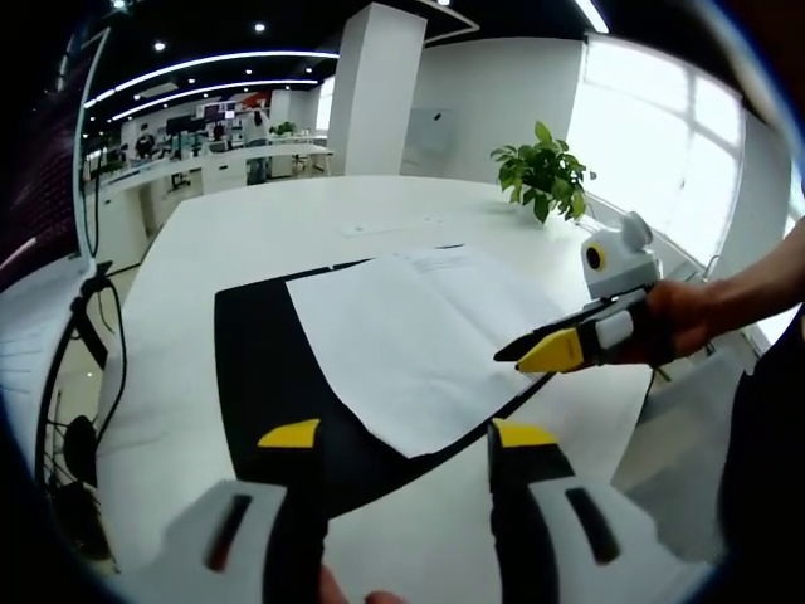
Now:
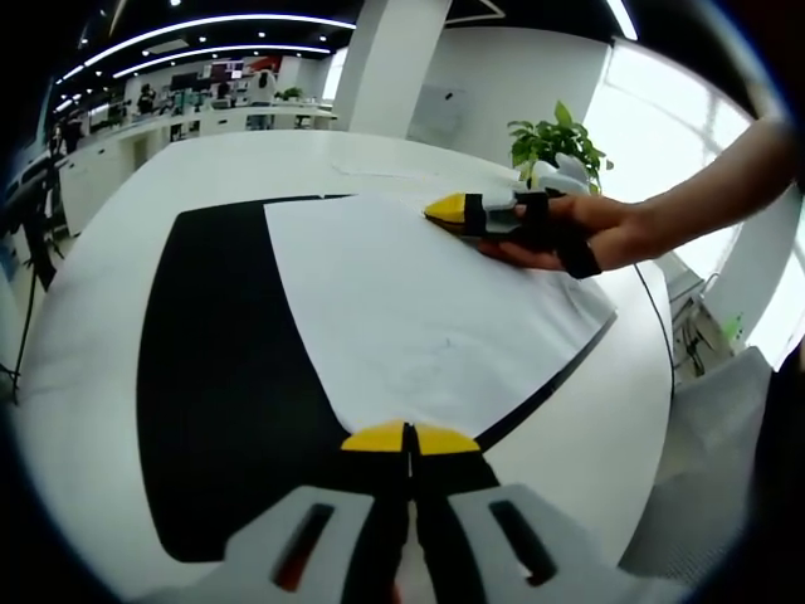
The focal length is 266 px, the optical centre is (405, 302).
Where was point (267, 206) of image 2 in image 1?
[288, 283]
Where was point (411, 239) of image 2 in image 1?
[408, 302]
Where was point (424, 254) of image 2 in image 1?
[418, 315]
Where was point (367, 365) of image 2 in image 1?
[383, 405]
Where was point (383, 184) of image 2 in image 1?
[382, 242]
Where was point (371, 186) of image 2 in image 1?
[373, 248]
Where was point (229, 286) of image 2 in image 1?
[280, 358]
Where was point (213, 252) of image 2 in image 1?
[259, 330]
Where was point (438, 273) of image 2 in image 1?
[429, 330]
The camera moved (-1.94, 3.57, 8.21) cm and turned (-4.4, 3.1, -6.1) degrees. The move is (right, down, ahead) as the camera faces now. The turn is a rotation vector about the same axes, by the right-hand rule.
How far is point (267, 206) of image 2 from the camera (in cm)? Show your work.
Match in image 1: (288, 283)
Lens distortion: too large to triangulate
Depth ≈ 25.6 cm
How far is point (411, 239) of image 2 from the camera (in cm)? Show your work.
Match in image 1: (408, 302)
Lens distortion: small
Corrected for the turn = (408, 302) rotated by (4.4, -3.1, 6.1) degrees = (395, 281)
Parallax in y = 281 − 239 = 42 px
Pixels from centre = 281 − 302 = -21 px
Depth = (focal length × move down − pixels from centre × move ahead) ÷ parallax = (266 × 3.57 − (-21) × 8.21) ÷ 42 = (949.62 − (-172.41)) ÷ 42 = 1122.03 ÷ 42 = 26.7 cm
